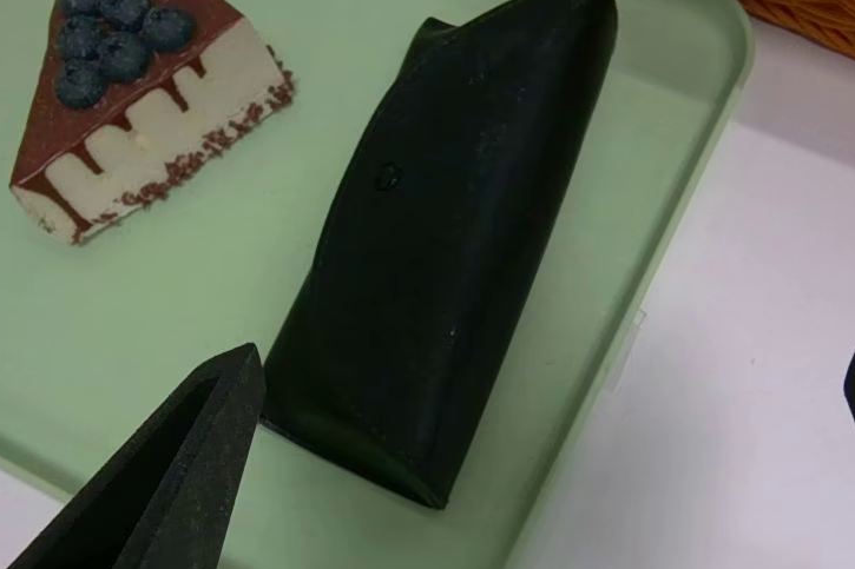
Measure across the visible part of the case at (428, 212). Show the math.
Real span ≈ 6.8 cm
Endpoints: (342, 178), (541, 257)
Span in the image = √((541 − 342)² + (257 − 178)²) = 214 px
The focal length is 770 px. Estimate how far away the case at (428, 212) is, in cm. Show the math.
Depth = focal length × real span / span in the image = 770 × 6.8 / 214 = 24.5 cm
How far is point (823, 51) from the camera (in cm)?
28.8
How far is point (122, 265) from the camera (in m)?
0.27
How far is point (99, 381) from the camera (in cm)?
25.6
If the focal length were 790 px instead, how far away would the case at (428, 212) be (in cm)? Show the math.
Depth = focal length × real span / span in the image = 790 × 6.8 / 214 = 25.1 cm
